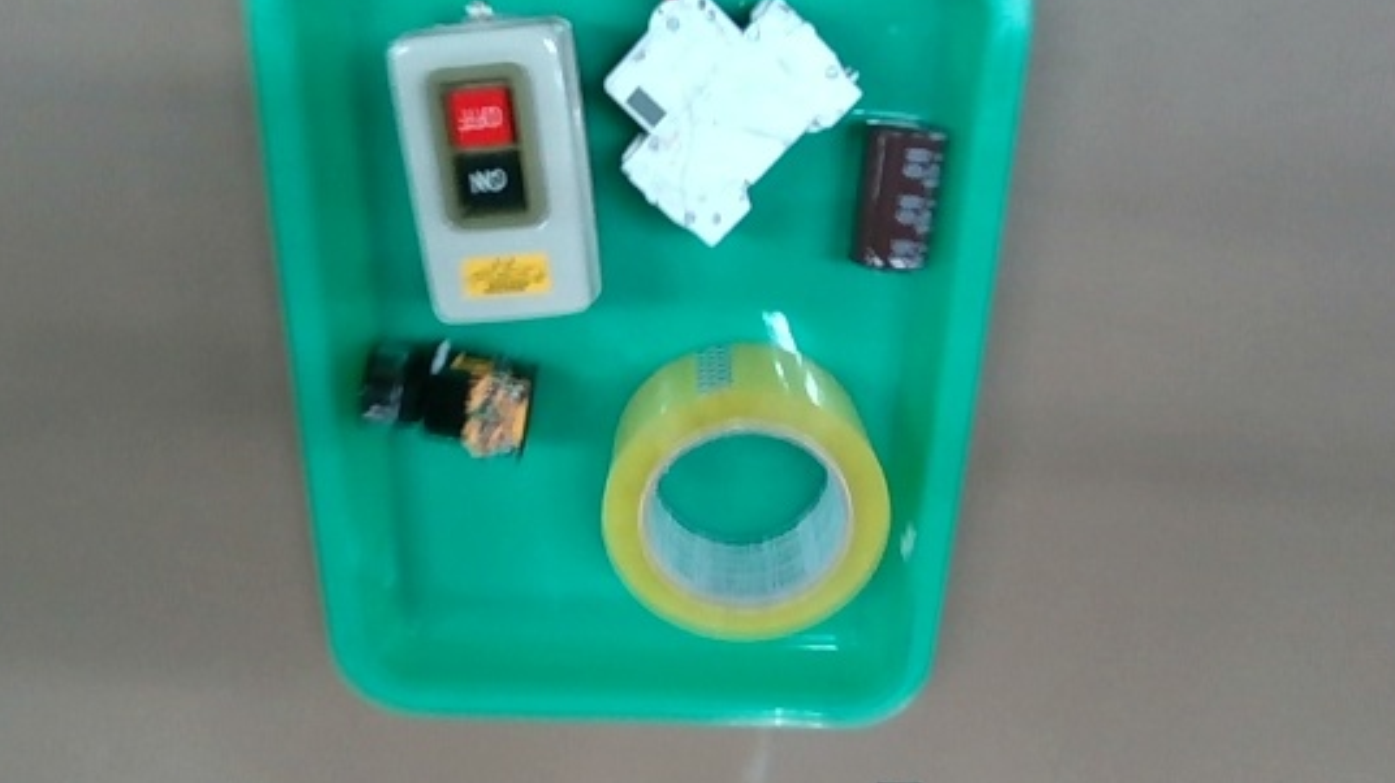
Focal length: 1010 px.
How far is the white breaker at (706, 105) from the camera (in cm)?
32.8
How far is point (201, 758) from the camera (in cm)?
51.0
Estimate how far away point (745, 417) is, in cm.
37.0
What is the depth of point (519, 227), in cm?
34.1
